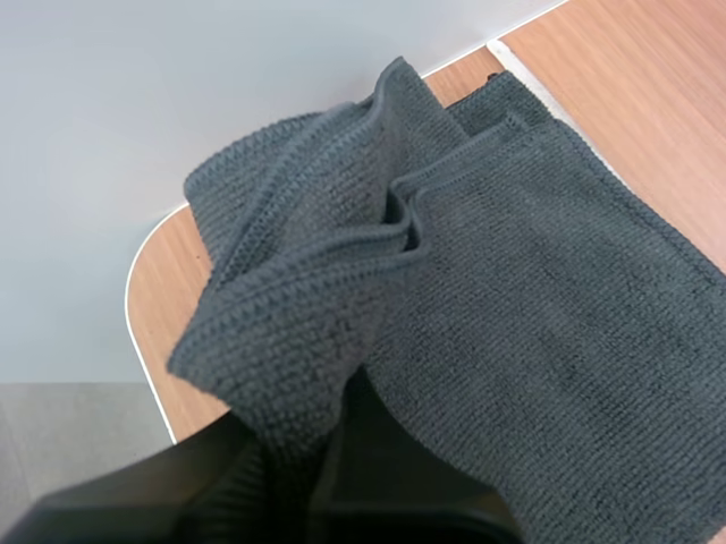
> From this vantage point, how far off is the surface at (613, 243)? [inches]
7.4 inches.
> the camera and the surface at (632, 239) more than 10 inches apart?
No.
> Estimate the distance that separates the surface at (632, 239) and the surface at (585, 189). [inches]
1.2 inches.
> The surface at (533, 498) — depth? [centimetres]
15.7 centimetres.
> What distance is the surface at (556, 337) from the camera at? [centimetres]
17.7 centimetres.
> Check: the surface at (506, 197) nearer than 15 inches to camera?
Yes.
